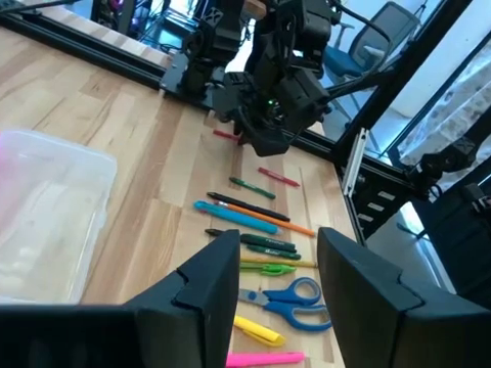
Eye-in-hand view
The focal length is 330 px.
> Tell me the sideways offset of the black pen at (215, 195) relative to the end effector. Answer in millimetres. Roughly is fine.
left: 67 millimetres
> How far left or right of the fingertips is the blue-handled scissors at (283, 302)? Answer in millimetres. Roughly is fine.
right: 31 millimetres
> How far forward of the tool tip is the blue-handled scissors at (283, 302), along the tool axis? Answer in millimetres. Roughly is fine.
253 millimetres
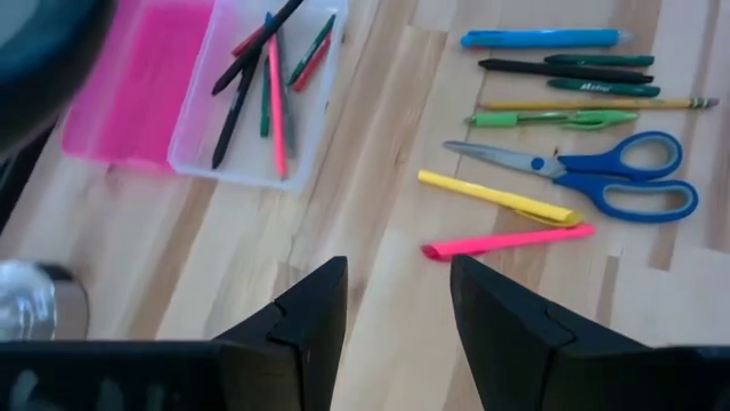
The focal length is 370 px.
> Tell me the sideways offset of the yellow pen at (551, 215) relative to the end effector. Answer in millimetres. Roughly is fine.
right: 139 millimetres
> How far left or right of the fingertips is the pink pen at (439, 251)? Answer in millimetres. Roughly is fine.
right: 49 millimetres
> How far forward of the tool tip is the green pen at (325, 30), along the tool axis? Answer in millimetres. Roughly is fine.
319 millimetres
